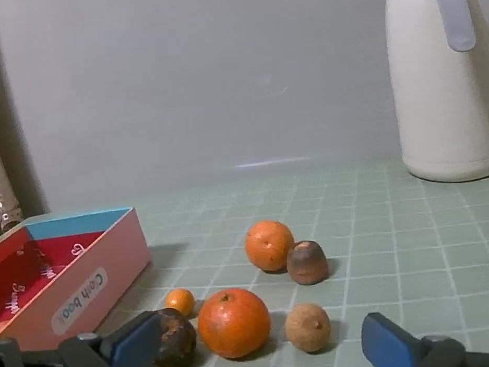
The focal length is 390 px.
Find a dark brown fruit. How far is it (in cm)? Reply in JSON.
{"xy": [308, 267], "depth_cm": 27.9}
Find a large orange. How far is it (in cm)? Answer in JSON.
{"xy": [235, 324], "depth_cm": 21.2}
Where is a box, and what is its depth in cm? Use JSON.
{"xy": [70, 284], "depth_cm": 26.0}
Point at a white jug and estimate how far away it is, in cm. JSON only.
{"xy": [441, 57], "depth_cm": 33.5}
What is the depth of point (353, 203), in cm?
40.8
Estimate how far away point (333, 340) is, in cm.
22.2
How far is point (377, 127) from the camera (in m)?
0.516
